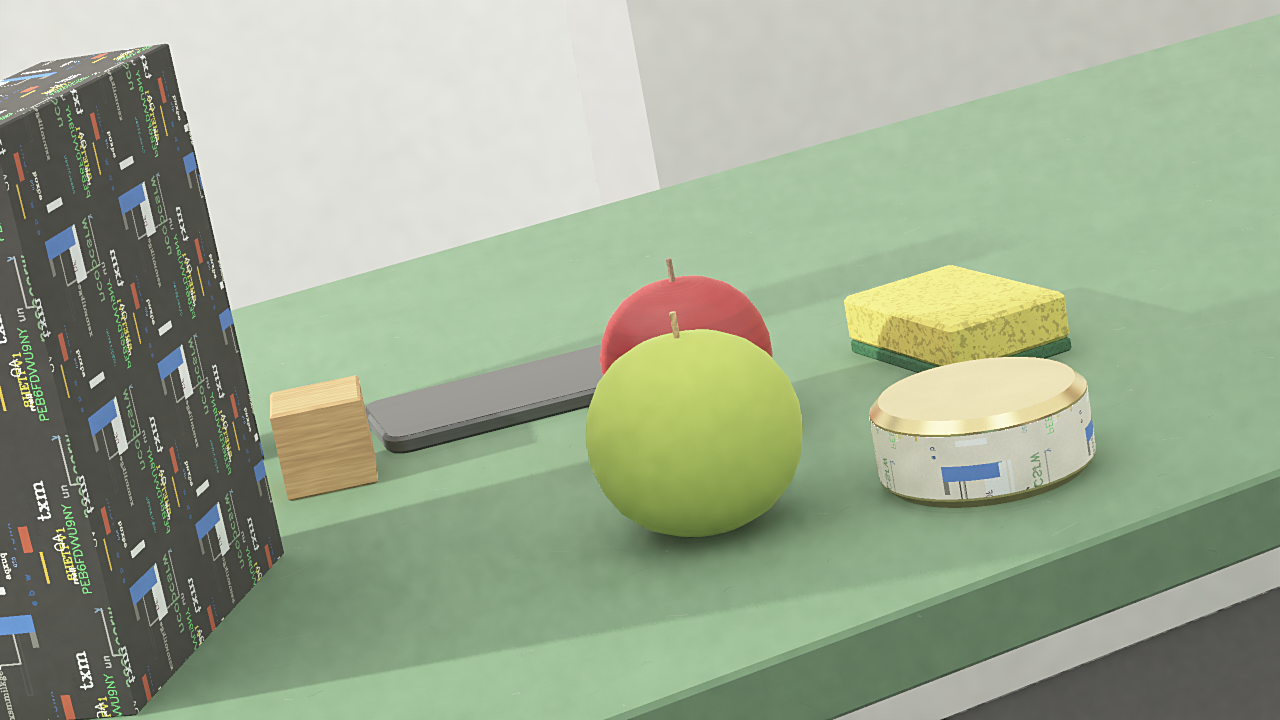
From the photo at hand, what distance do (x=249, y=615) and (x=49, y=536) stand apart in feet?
0.388

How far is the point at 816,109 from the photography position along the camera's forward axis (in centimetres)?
276.9

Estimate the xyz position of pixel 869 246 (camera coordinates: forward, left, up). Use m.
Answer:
(1.422, -0.124, 0.061)

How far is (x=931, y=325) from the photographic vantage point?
1.156m

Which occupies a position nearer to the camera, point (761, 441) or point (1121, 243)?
point (761, 441)

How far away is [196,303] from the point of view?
1033 mm

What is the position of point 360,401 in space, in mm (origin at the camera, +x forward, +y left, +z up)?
(1154, 122, -18)

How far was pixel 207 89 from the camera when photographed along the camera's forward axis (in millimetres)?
3425

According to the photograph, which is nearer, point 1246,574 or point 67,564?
point 67,564

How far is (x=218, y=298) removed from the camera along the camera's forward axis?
1055mm

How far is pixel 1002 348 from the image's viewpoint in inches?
45.46

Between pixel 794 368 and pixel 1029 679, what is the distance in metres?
1.869

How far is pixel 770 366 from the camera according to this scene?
1005 millimetres

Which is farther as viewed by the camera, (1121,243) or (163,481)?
(1121,243)

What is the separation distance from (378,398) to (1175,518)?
1.552 feet

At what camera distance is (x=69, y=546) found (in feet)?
3.049

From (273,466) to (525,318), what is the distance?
0.741ft
